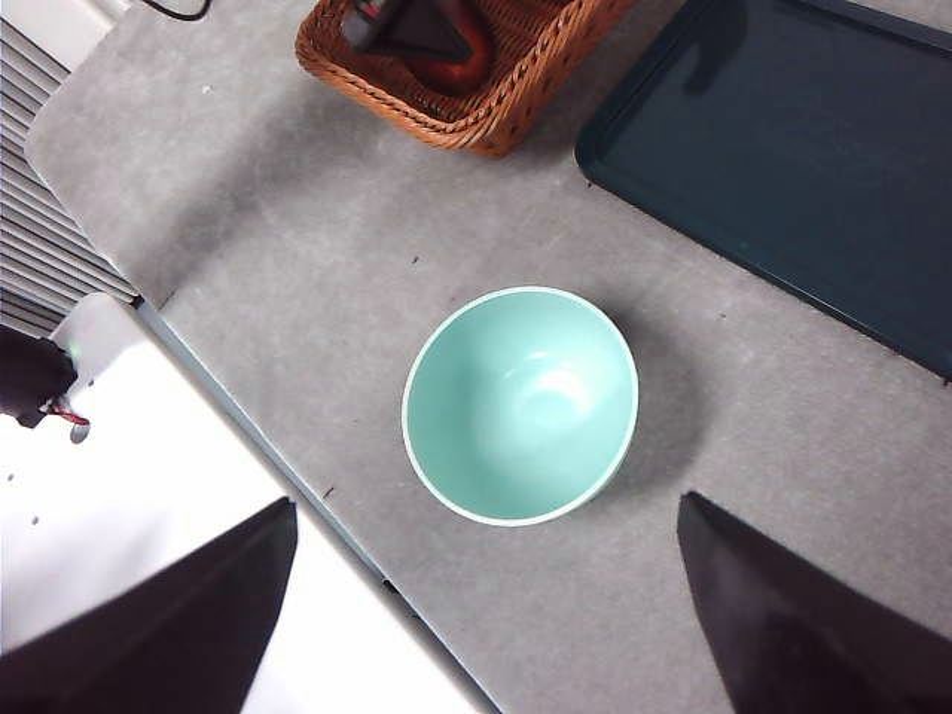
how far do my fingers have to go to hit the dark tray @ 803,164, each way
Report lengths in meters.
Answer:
Right: 0.169 meters, up: 0.037 meters and forward: 0.269 meters.
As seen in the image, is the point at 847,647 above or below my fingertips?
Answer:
Below.
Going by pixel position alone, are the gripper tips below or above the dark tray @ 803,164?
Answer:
Below.
